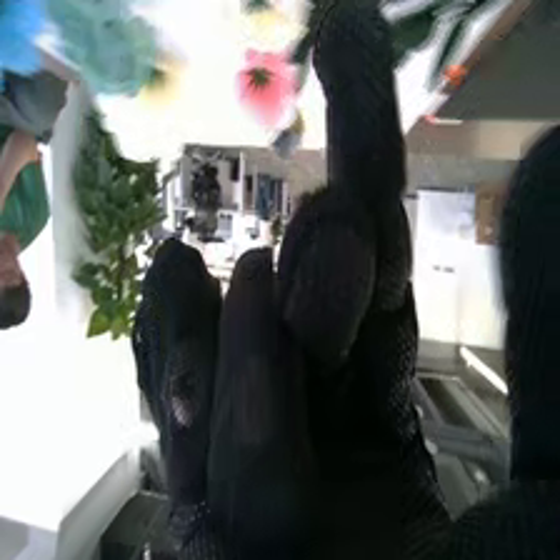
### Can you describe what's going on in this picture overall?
Black robotic-looking fingers fill the middle of the view, in a bright indoor room that appears upside down. Colorful flowers and green leaves are around the top and left, and part of a person in a green top shows at the left edge. The background is a blurry room with pale walls and various equipment or furniture.

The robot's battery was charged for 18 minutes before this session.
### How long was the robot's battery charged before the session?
It was charged for 18 minutes.

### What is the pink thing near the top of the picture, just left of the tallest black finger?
It is a pink flower with a dark center.

### Need depth of the pink flower at (x=266, y=86) from the camera. In cm, please. Answer in JSON.
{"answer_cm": 19.0}

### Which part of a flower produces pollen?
The anther, on the stamen

### how far away is the spot at (x=281, y=116) from the camera in this shot
In cm, please. Answer in JSON.
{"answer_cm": 19.6}

### Determine the distance from the pink flower at (x=266, y=86) to the spot at (x=281, y=116). In cm, please. Answer in JSON.
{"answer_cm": 1.5}

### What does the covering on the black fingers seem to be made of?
Textured, mesh-like fabric

